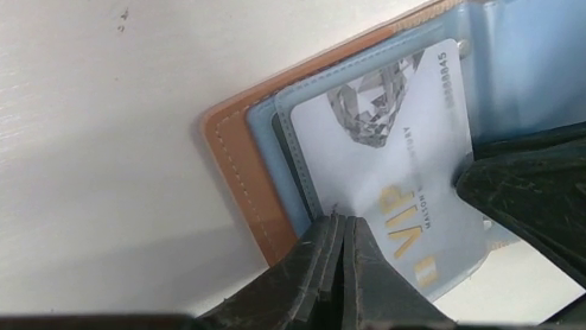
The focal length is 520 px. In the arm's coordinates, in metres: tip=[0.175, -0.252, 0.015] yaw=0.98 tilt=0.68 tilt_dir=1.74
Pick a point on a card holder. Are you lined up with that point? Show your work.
Card holder: pixel (547, 6)
Spot straight below the gripper: (328, 209)
Offset right in the picture: about 0.074 m
Offset up in the picture: about 0.056 m
Picture right, in the arm's axes = (cos(yaw), sin(yaw)) = (cos(0.98), sin(0.98)) = (0.557, 0.830)
Picture up, in the arm's axes = (-sin(yaw), cos(yaw)) = (-0.830, 0.557)
Move = offset right * picture right + offset up * picture up = 0.074 * (0.557, 0.830) + 0.056 * (-0.830, 0.557) = (-0.005, 0.093) m
New position = tip + move = (0.175, -0.252) + (-0.005, 0.093) = (0.170, -0.159) m
Distance to move = sqrt((-0.005)^2 + 0.093^2) = 0.093 m
Lined up (within 0.02 m)? 0.093 >= 0.02, so no
